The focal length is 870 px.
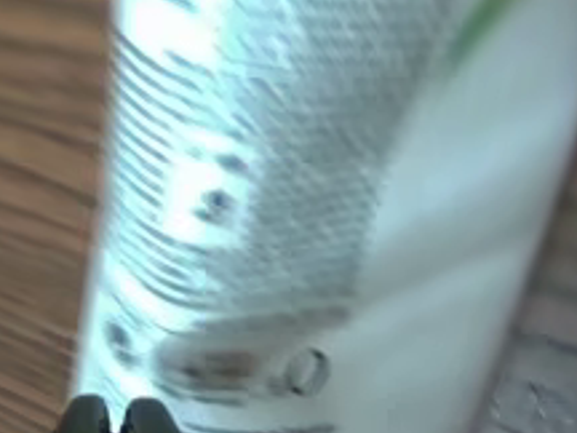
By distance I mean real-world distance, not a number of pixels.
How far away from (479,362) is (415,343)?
1.5 cm

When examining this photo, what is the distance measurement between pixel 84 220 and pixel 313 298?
66 mm

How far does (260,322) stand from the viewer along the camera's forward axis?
0.346 feet

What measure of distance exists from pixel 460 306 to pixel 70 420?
0.055m

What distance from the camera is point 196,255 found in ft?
0.325

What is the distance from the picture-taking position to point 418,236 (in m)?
0.108

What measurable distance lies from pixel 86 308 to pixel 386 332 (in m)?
0.072

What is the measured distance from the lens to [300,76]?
0.292 ft

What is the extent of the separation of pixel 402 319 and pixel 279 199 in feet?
0.089

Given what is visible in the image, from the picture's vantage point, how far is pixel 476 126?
0.334 ft

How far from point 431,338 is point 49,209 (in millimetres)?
78

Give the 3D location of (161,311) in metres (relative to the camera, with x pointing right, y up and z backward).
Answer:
(-0.015, -0.011, -0.104)

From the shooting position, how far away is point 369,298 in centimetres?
11.0

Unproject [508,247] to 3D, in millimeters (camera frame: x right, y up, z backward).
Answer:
(27, -3, -117)

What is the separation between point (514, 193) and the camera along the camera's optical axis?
0.112 meters

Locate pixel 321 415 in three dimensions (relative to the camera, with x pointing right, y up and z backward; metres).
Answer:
(0.004, -0.025, -0.117)

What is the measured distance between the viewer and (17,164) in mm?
160

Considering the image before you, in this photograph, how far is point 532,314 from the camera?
13.1 centimetres
